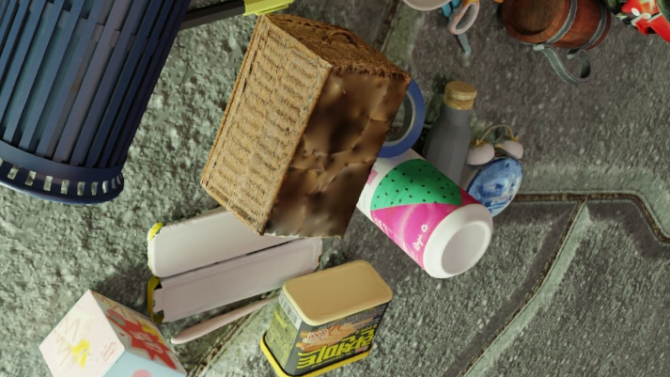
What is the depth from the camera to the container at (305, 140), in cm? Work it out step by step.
Edge pixels: (341, 27), (267, 234)
Real span parallel to the image plane ~ 20.8 cm
Apparent span = sqrt((341 - 267)**2 + (234 - 27)**2) = 220 px
Focal length ~ 860 px
Distance from the camera = focal length * real span / apparent span = 860 * 20.8 / 220 = 81.3 cm
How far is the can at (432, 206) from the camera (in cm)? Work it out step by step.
Edge pixels: (371, 169), (481, 257)
Real span parallel to the image plane ~ 14.9 cm
Apparent span = sqrt((481 - 371)**2 + (257 - 169)**2) = 141 px
Distance from the camera = focal length * real span / apparent span = 860 * 14.9 / 141 = 90.9 cm
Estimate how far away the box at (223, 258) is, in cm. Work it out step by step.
Edge pixels: (147, 284), (322, 239)
Real span parallel to the image plane ~ 19.1 cm
Apparent span = sqrt((322 - 147)**2 + (284 - 239)**2) = 181 px
Distance from the camera = focal length * real span / apparent span = 860 * 19.1 / 181 = 90.8 cm
